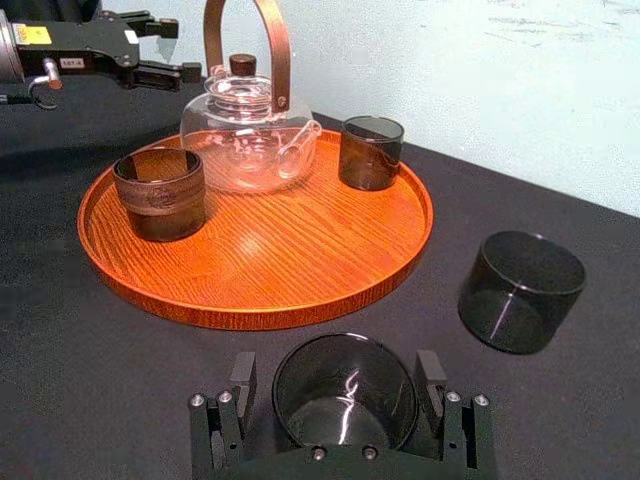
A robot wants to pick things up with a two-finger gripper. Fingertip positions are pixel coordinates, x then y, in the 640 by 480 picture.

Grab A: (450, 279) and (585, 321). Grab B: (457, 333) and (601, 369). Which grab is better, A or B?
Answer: A

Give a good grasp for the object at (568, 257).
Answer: [[458, 264], [585, 320]]

